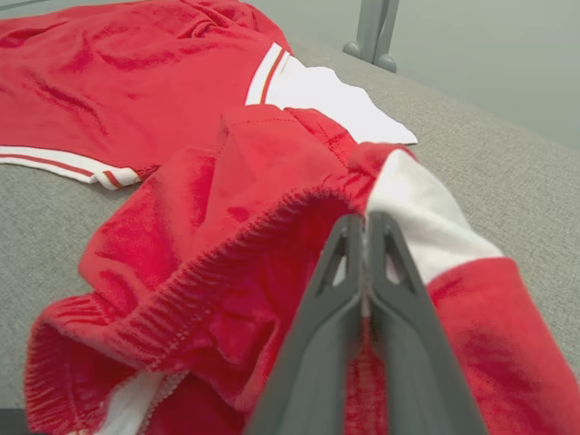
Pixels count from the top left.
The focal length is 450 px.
[request] The surface at x=476, y=9 is less than 250 millimeters from camera, true? Reply YES or NO.
[reply] NO.
[request] The surface at x=87, y=135 is less than 400 millimeters from camera, true? Reply YES or NO.
[reply] YES.
[request] The surface at x=121, y=182 is less than 200 millimeters from camera, true? Reply YES or NO.
[reply] NO.
[request] The surface at x=11, y=69 is less than 800 millimeters from camera, true? Reply YES or NO.
[reply] YES.
[request] The surface at x=120, y=44 is less than 200 millimeters from camera, true? Reply YES or NO.
[reply] NO.
